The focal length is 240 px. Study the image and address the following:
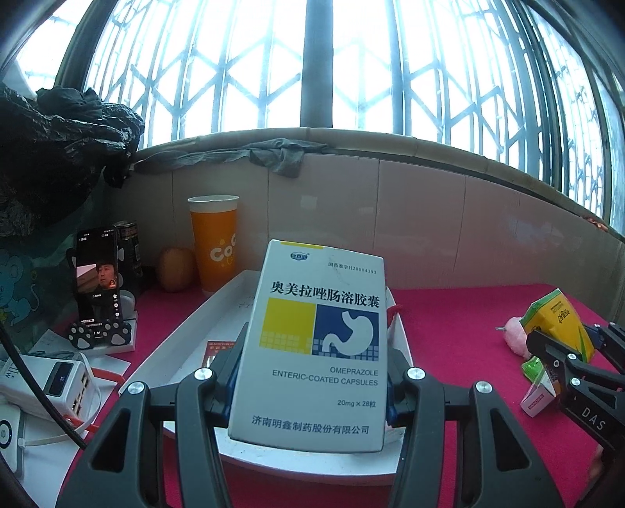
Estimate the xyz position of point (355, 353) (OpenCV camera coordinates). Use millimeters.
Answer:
(16, 30, 77)

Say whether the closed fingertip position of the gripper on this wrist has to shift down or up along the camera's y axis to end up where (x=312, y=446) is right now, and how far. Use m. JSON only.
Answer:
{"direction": "down", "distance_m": 0.020}

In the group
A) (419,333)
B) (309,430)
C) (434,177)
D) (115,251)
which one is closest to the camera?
(309,430)

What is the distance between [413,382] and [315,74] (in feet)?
2.030

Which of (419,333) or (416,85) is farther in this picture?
(416,85)

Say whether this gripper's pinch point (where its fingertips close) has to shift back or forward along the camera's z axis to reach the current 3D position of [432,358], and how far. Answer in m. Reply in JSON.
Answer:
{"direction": "forward", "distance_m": 0.138}

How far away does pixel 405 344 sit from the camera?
0.804 feet

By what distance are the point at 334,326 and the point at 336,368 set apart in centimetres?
1.5

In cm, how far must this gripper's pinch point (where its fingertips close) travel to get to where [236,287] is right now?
28.1

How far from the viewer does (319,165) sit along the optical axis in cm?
39.6

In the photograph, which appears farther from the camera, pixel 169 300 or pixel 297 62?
pixel 297 62

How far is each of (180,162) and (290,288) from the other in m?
0.424

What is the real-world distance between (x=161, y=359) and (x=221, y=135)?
0.394m

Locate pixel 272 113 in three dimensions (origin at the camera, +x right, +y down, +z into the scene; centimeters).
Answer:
(-10.1, -40.9, 55.6)

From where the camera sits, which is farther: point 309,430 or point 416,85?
point 416,85

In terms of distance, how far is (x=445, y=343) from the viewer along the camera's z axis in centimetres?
29.8

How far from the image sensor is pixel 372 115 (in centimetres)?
55.3

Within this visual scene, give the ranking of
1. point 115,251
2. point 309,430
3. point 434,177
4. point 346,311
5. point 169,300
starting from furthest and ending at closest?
point 434,177 > point 169,300 > point 115,251 > point 346,311 > point 309,430

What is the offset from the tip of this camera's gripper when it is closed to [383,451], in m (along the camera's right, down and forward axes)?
(0.063, 0.124, 0.022)

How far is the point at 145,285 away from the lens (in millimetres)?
387

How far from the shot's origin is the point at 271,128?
0.395 metres

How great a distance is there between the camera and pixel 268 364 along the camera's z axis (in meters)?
0.072

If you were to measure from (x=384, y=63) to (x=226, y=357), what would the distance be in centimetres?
77.2

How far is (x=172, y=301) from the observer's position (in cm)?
36.3

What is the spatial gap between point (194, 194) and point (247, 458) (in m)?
0.425

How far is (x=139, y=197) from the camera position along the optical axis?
401 millimetres

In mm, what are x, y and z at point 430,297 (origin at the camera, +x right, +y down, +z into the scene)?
(241, 64, 436)
